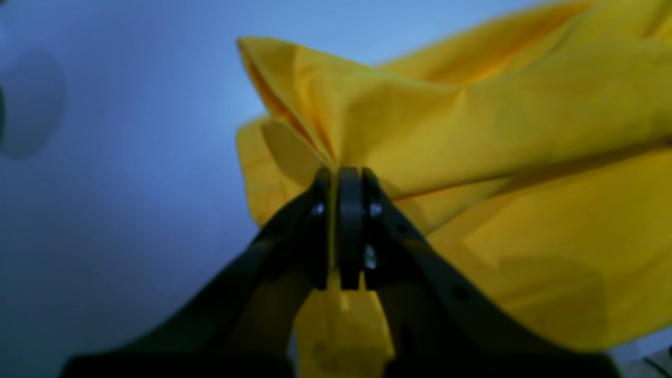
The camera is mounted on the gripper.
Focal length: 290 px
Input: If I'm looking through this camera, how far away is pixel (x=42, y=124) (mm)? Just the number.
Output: 225
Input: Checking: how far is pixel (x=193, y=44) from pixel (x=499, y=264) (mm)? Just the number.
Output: 247
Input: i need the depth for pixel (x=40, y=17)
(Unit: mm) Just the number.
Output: 227
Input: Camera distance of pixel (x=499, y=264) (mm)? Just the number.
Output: 156
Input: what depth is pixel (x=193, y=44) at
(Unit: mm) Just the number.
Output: 204
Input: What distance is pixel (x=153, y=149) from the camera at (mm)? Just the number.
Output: 210
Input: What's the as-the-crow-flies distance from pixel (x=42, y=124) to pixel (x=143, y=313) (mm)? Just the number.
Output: 173
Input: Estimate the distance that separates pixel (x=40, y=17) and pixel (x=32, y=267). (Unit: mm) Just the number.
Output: 204
